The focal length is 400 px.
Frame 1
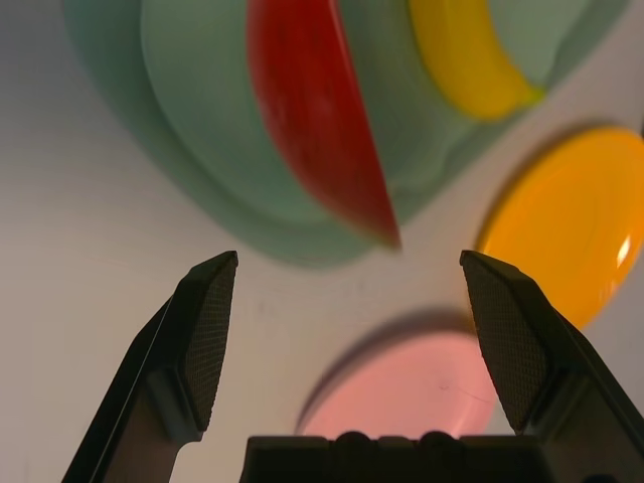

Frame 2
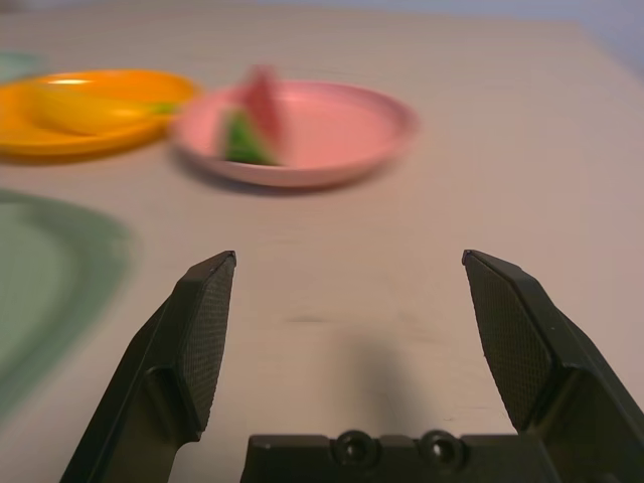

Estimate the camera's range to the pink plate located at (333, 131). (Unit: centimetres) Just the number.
33.3

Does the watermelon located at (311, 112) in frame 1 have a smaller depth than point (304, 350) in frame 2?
no

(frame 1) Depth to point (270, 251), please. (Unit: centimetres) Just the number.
23.6

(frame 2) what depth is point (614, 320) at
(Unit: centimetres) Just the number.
18.7

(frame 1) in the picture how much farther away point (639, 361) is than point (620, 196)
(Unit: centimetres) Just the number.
12.7

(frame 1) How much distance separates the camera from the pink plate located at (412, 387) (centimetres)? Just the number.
32.2

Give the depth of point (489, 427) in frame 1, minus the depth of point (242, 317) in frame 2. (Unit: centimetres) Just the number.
20.3

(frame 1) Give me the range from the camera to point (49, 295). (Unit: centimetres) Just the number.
19.9

